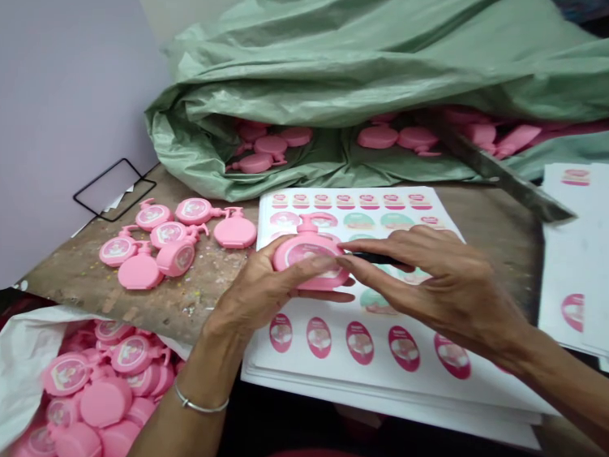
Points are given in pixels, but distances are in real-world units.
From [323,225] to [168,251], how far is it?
0.762ft

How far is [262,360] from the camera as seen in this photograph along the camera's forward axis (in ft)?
0.971

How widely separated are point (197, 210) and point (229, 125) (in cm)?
25.1

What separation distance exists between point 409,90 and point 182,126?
35.9 cm

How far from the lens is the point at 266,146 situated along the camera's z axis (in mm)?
508

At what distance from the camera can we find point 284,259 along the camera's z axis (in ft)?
0.806

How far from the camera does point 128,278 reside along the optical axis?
32.1cm

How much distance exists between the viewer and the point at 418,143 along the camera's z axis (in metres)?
0.540

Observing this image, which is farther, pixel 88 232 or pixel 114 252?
pixel 88 232

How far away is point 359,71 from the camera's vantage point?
1.167ft

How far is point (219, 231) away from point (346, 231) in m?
0.184

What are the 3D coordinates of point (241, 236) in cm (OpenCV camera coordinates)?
(-9.5, 1.8, 38.4)

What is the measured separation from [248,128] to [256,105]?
0.204m

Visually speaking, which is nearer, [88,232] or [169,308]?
[169,308]

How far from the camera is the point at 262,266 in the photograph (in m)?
0.248

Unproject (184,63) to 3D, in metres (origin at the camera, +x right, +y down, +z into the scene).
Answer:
(-0.259, -0.504, 0.482)

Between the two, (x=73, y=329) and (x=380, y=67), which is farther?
(x=73, y=329)

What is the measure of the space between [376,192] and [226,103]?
29.6 centimetres

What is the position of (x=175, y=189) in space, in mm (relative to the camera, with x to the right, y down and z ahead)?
(-256, -102, 463)

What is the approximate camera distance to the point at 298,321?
1.061 feet

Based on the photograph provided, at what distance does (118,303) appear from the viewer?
325 mm
